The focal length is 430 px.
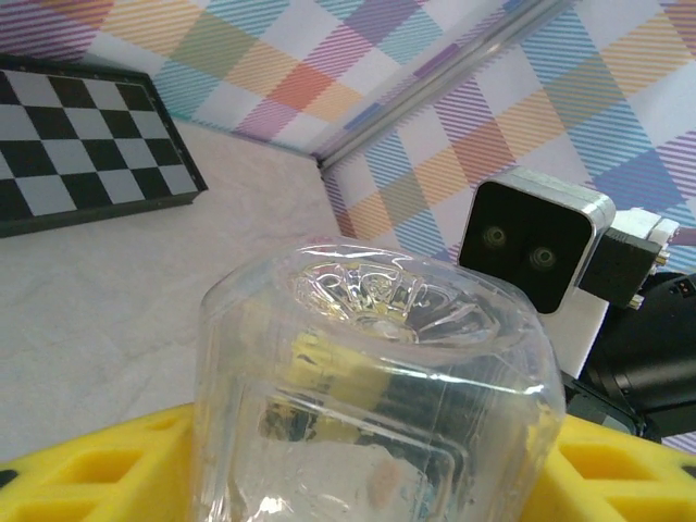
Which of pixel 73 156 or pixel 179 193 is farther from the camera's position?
pixel 179 193

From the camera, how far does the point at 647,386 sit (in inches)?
7.49

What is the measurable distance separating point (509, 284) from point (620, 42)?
27.21 inches

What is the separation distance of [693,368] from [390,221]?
71.0cm

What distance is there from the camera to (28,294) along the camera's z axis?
39.9cm

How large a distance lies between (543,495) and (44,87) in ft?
1.859

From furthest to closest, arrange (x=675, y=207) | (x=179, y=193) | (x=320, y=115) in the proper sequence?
(x=320, y=115)
(x=675, y=207)
(x=179, y=193)

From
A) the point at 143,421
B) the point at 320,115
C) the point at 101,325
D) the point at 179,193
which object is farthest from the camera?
the point at 320,115

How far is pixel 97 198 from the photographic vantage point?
44.7 centimetres

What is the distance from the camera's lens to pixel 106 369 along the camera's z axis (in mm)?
423

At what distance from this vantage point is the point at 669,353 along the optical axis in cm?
18.5

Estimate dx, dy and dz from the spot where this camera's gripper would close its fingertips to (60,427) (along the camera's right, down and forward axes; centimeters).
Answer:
(-25.1, 11.2, 28.2)

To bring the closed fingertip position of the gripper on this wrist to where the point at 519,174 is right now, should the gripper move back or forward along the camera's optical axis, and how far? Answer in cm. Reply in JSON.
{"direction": "forward", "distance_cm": 6.0}

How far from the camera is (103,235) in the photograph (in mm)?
479

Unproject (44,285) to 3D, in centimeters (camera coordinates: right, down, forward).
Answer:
(-29.0, 2.2, 41.1)

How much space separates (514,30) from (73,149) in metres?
0.683

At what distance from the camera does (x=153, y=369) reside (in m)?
0.460

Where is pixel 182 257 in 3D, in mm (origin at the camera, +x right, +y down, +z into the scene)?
(-205, -7, 547)

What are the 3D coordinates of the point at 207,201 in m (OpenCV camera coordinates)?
(-0.195, -0.088, 0.618)

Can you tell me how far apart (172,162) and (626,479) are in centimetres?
56.8

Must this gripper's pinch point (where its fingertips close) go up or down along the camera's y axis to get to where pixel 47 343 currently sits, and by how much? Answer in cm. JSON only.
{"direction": "down", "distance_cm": 4.0}

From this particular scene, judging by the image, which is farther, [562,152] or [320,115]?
[320,115]

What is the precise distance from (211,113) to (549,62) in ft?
1.846

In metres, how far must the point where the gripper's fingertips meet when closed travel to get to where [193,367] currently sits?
0.448

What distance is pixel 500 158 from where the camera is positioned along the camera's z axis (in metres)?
0.749

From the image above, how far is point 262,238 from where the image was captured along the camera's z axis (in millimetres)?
677
